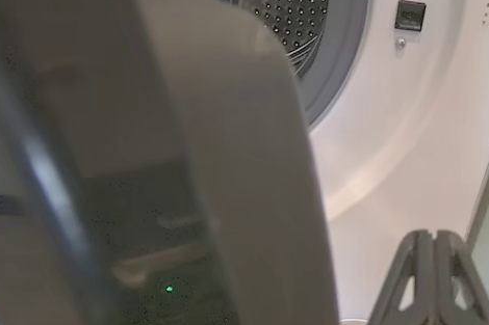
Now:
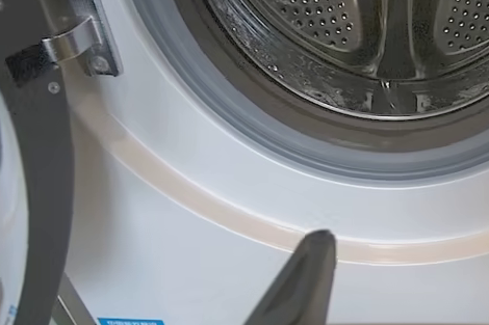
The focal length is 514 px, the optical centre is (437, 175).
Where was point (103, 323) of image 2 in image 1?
out of view
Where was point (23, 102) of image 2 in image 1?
out of view
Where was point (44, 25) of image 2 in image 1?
out of view
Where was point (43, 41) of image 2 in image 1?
out of view
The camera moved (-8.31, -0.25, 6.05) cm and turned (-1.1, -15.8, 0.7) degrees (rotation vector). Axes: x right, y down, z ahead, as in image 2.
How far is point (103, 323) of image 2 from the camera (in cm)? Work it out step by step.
Match in image 1: out of view, so can't triangulate
Depth ≈ 51.0 cm
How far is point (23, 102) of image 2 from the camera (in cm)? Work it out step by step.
Match in image 1: out of view, so can't triangulate
Depth ≈ 28.4 cm
